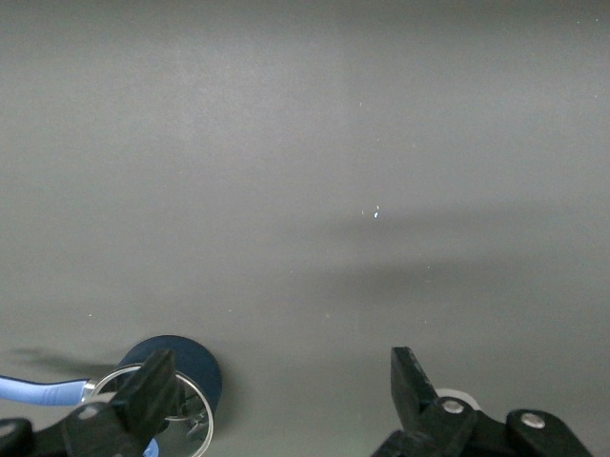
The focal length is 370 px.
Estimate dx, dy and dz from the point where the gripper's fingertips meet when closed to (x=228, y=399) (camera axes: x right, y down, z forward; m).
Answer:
(-0.117, 0.205, 0.423)

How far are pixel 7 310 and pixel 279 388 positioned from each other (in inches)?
16.80

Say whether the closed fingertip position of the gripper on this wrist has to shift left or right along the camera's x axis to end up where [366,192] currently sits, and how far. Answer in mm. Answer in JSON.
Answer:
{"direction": "right", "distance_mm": 90}

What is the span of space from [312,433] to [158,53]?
606 mm

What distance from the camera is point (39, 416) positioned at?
0.588 m

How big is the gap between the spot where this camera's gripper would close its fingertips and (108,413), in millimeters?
76

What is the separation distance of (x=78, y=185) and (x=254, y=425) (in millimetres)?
452

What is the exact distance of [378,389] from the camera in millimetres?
581

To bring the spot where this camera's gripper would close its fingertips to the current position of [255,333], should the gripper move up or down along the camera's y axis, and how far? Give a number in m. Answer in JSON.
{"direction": "down", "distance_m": 0.091}

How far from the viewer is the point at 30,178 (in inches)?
19.68

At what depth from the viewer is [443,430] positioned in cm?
9.6

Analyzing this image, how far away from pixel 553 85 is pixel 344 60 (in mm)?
271

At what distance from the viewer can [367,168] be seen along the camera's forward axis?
19.58 inches

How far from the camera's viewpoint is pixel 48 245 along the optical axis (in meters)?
0.523

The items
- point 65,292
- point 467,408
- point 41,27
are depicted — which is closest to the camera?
point 467,408

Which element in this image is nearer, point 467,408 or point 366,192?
point 467,408

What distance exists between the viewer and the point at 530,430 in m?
0.094

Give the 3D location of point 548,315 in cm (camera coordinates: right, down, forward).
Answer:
(36.2, 12.5, 55.0)

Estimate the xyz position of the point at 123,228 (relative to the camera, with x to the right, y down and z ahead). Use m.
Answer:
(-0.259, -0.006, 0.517)

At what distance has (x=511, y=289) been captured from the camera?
1.773 ft

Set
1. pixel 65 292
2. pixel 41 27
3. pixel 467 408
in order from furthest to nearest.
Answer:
1. pixel 65 292
2. pixel 41 27
3. pixel 467 408

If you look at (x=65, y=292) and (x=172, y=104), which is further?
(x=65, y=292)

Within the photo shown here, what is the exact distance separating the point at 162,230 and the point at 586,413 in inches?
28.42

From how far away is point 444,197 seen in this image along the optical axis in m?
0.507

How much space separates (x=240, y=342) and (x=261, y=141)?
0.983 feet

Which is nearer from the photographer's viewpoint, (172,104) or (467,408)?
(467,408)

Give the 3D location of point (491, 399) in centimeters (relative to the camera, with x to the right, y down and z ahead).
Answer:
(29.4, 26.8, 58.6)
